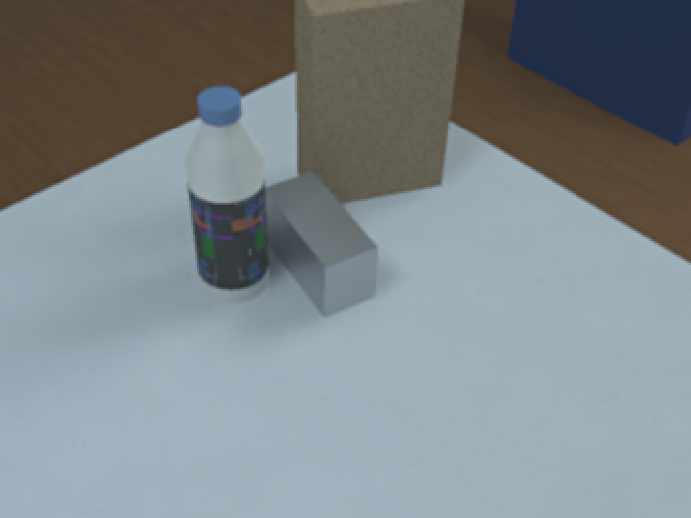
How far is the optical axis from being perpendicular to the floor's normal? about 43 degrees
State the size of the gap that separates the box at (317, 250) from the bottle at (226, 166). about 0.5 in
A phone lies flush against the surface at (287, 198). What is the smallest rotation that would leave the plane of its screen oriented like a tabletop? about 1 degree
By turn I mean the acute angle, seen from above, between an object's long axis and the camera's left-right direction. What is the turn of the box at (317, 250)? about 60 degrees
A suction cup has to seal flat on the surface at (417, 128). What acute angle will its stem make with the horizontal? about 0 degrees
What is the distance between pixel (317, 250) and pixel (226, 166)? about 4.0 in
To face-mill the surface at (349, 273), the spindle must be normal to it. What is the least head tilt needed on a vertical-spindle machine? about 90 degrees
